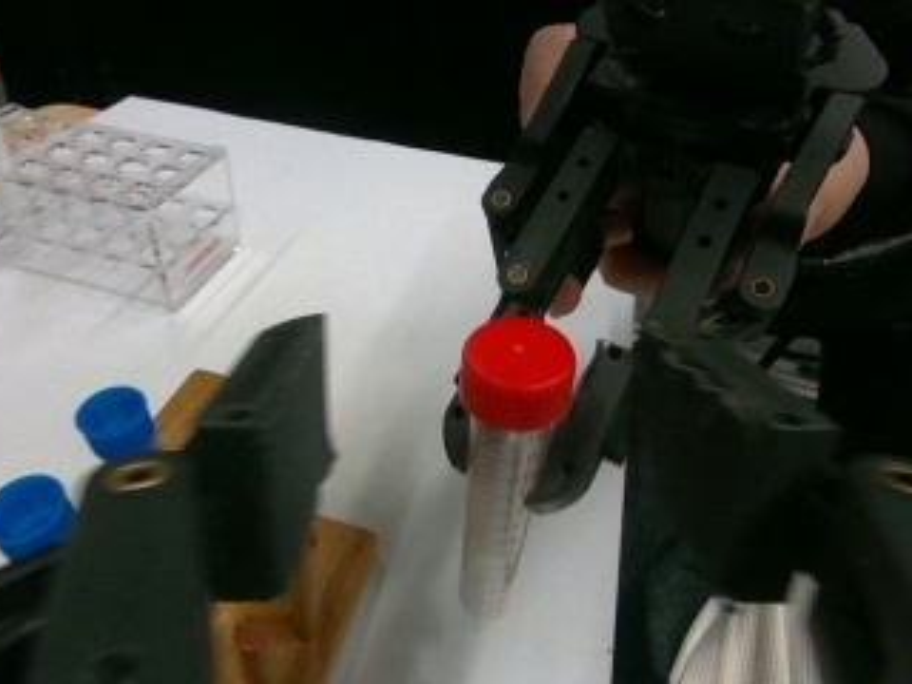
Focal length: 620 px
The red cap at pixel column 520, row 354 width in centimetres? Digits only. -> 2.0
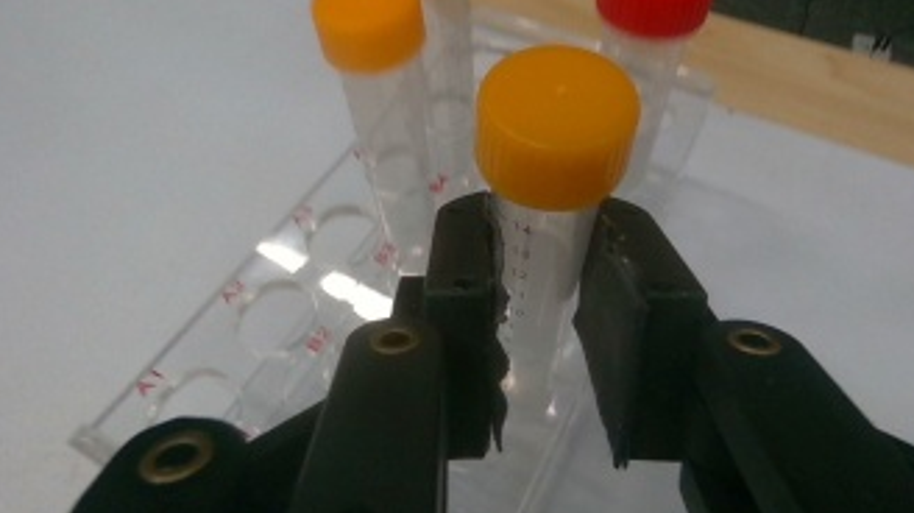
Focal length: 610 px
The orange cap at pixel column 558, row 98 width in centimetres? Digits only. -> 1.5
